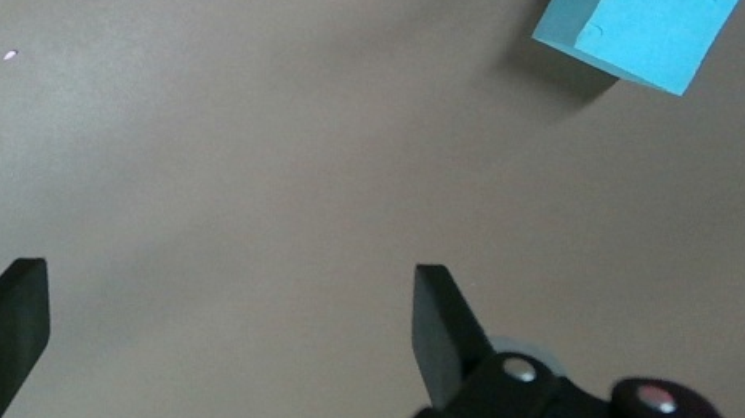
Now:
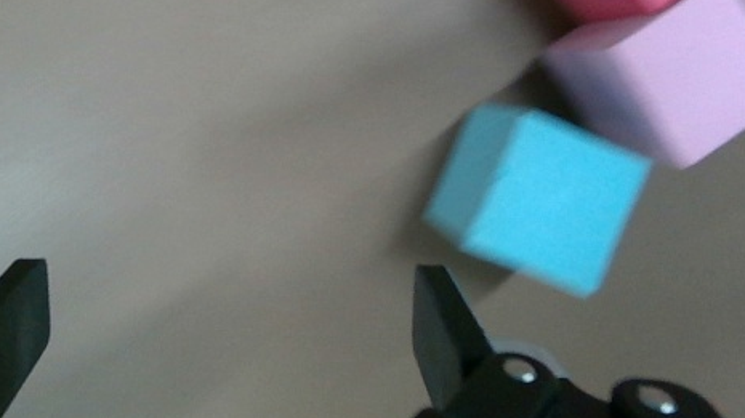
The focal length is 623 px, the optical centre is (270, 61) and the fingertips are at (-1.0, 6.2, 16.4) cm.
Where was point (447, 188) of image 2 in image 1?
[556, 7]
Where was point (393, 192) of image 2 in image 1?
[500, 18]
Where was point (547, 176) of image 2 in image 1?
out of view
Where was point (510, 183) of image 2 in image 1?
out of view
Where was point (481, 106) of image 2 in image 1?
out of view
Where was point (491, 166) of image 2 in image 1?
out of view
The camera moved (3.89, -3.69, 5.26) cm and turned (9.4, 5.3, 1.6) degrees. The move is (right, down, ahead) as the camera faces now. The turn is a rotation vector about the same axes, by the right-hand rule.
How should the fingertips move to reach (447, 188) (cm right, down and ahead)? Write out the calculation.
Match in image 1: (556, 7)
Lens distortion: small
With the camera's turn undone = (556, 7) rotated by (-9.4, -5.3, -1.6) degrees = (488, 103)
Parallax in y = 103 − 188 = -85 px
Pixels from centre = 103 − 61 = 42 px
Depth = (focal length × move down − pixels from centre × move ahead) ÷ parallax = (623 × (-3.69) − 42 × 5.26) ÷ (-85) = (-2298.87 − 220.92) ÷ (-85) = -2519.79 ÷ (-85) = 29.6 cm
Right of the camera = (x − centre x) × depth ÷ focal length = (447 − 270) × 29.6 ÷ 623 = 8.4 cm
Down from the camera = (y − centre y) × depth ÷ focal length = (188 − 61) × 29.6 ÷ 623 = 6.0 cm
Offset = (right, down, depth) − fingertips = (8.4, 6.0, 29.6) − (-1.0, 6.2, 16.4) = (9.4, -0.2, 13.2) cm
Would closing now pinch that exact spot? no
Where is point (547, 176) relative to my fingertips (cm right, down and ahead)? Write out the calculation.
Match in image 1: out of view, so can't triangulate
Estimated depth ≈ 26.0 cm
Right of the camera = (x − centre x) × depth ÷ focal length = (547 − 270) × 26.0 ÷ 623 = 11.6 cm
Down from the camera = (y − centre y) × depth ÷ focal length = (176 − 61) × 26.0 ÷ 623 = 4.8 cm
Offset = (right, down, depth) − fingertips = (11.6, 4.8, 26.0) − (-1.0, 6.2, 16.4) = (12.6, -1.4, 9.6) cm
Would closing now pinch that exact spot? no
